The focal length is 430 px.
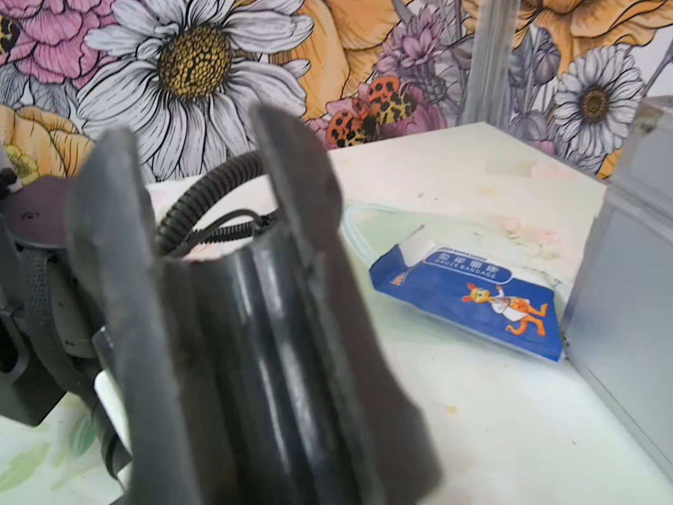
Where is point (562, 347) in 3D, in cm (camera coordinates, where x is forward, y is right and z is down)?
(29.0, 14.8, 6.0)

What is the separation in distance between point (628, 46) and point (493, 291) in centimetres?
35.7

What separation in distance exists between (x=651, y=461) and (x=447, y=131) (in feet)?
1.689

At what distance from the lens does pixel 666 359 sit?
0.758 feet

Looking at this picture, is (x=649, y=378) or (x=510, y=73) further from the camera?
(x=510, y=73)

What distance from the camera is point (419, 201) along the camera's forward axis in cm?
51.0

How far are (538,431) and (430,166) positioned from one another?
1.245 ft

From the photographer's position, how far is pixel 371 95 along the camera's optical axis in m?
0.668

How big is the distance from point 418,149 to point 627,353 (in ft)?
1.403

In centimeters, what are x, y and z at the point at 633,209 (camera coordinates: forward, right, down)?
(24.0, 15.6, -2.0)

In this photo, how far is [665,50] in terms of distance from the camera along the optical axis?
0.469 meters

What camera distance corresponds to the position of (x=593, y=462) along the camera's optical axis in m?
0.250

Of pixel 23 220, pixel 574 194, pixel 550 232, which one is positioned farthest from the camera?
pixel 574 194

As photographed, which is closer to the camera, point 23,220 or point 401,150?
point 23,220

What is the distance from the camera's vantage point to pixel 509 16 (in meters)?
0.652

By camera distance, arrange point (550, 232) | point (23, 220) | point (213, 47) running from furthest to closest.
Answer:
point (213, 47) → point (550, 232) → point (23, 220)

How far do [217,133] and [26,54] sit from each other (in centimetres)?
24.2

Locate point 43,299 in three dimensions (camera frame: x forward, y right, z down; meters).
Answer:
(0.171, -0.126, 0.019)

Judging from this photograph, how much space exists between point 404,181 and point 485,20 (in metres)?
0.287

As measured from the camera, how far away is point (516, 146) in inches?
24.14

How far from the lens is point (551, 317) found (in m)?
0.302

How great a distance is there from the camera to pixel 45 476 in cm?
24.4

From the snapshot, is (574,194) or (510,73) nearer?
(574,194)
